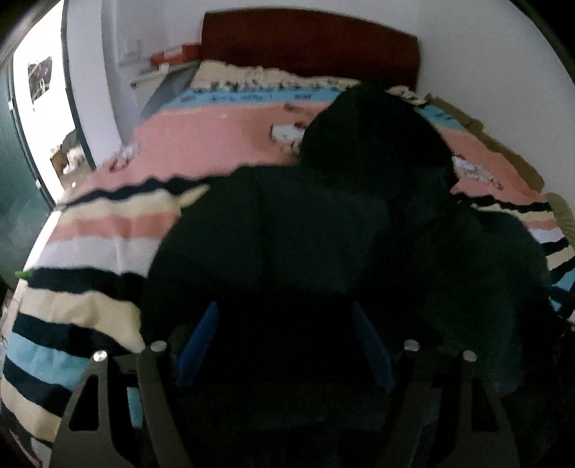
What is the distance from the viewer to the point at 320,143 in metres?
0.27

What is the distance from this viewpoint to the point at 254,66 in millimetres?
993

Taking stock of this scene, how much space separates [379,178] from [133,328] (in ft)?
0.95

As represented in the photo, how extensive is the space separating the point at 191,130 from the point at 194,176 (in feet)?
0.83

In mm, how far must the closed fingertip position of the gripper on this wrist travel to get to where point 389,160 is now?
233

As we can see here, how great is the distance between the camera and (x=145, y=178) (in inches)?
11.81

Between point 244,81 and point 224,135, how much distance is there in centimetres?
77.7

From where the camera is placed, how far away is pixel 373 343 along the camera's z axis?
8.0 cm

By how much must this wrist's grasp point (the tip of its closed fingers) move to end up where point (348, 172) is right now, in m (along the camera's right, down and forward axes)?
(0.073, -0.115, 0.108)

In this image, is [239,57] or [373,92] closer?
[373,92]

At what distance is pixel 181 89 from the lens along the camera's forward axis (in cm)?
94.9

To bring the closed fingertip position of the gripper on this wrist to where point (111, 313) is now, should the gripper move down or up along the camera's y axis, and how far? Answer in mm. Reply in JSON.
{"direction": "down", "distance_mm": 27}

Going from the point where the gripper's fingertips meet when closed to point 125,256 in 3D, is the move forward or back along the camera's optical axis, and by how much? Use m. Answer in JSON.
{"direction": "forward", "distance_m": 0.063}

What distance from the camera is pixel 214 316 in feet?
0.32

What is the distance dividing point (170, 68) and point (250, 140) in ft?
2.97

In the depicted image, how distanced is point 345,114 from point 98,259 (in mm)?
365

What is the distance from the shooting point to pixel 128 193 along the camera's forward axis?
0.27 meters

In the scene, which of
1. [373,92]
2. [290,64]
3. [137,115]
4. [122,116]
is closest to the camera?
[373,92]

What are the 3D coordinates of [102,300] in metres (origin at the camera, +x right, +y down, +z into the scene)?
(-0.175, 0.055, 0.153)

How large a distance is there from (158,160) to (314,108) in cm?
53.4

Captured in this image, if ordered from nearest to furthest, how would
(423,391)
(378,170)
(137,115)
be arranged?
(423,391) → (378,170) → (137,115)

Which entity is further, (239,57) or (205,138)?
(239,57)

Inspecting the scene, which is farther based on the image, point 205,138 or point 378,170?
point 205,138

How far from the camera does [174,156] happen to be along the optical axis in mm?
355

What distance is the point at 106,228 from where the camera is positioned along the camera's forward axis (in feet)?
0.73

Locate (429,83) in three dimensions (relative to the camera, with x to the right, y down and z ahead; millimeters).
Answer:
(986, -1086, 963)

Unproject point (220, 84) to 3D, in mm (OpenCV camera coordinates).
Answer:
(-324, -798, 870)
